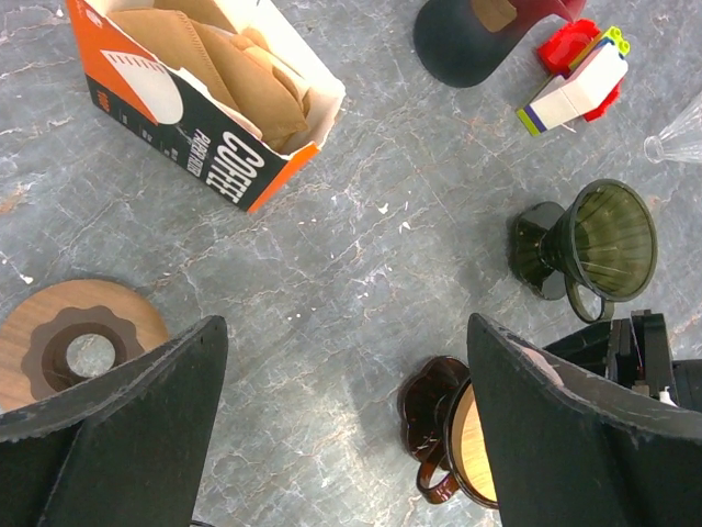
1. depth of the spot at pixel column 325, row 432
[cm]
37.3 centimetres
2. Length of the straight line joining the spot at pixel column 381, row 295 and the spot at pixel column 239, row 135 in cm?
20.1 centimetres
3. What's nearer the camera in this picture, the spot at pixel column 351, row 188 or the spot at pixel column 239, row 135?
the spot at pixel column 239, row 135
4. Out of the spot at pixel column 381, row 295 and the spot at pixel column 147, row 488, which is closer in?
the spot at pixel column 147, row 488
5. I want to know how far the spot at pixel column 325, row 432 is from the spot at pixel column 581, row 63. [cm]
41.9 centimetres
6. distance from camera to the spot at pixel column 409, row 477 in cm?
39.7 centimetres
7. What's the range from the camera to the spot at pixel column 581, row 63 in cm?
46.0 centimetres
